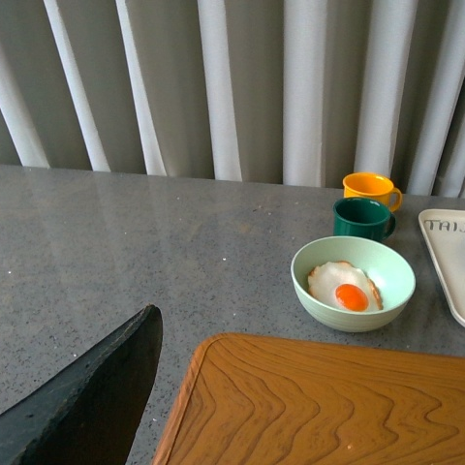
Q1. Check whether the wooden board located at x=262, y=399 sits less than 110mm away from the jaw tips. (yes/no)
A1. no

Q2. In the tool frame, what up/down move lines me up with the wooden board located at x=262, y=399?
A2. 214mm down

